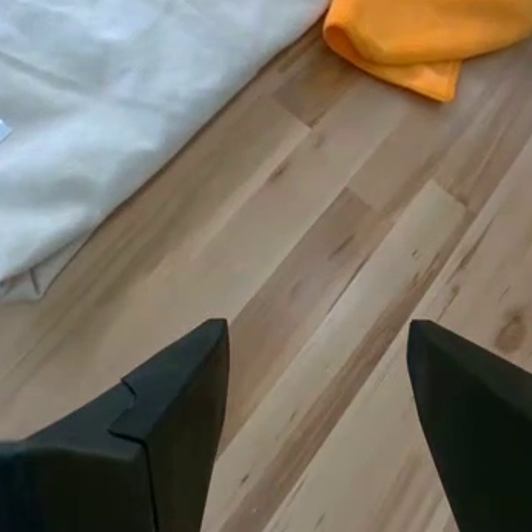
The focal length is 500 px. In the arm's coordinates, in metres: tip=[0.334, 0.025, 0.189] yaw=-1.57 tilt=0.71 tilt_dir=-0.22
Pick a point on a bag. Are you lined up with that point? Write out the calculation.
Bag: pixel (47, 117)
Going straight down, the gripper lands at: (237, 401)
Gap right in the image ≈ -0.118 m
Gap up in the image ≈ 0.153 m
Image right, in the arm's axes = (cos(yaw), sin(yaw)) = (cos(-1.57), sin(-1.57)) = (0.001, -1.000)
Image up, in the arm's axes = (-sin(yaw), cos(yaw)) = (1.000, 0.001)
Move = gap right * image right + gap up * image up = -0.118 * (0.001, -1.000) + 0.153 * (1.000, 0.001) = (0.153, 0.118) m
Target = tip + move = (0.334, 0.025) + (0.153, 0.118) = (0.487, 0.143) m
Distance to move = sqrt(0.153^2 + 0.118^2) = 0.193 m
Lined up (within 0.02 m)? 0.193 >= 0.02, so no
